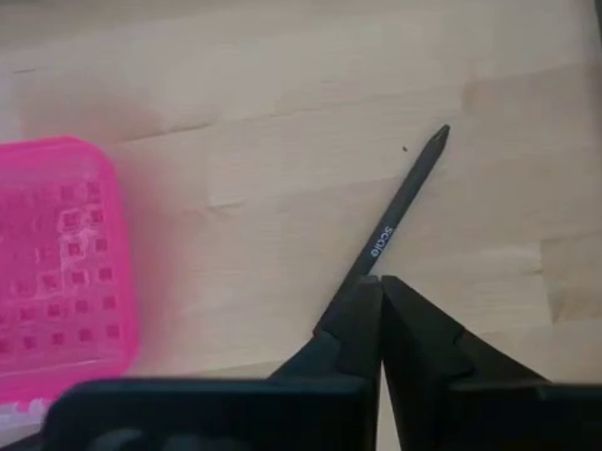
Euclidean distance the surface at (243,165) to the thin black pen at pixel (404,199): 95 mm.
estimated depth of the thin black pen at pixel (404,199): 224 mm.
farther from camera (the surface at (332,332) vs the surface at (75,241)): The surface at (75,241).
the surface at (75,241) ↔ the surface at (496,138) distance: 253 mm.
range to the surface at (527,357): 213 mm.
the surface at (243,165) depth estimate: 241 mm.
